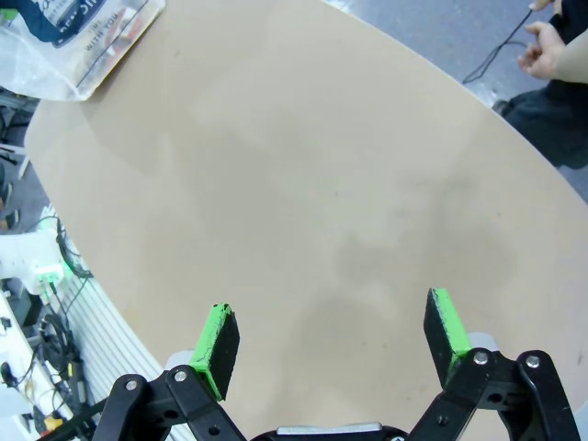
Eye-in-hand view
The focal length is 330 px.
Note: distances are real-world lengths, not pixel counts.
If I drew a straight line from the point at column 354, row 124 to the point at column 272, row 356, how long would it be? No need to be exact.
I'd say 324 mm.
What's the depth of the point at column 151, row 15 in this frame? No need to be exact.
498 mm.
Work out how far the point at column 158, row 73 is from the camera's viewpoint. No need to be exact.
Close to 498 mm.
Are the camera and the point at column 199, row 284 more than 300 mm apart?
Yes
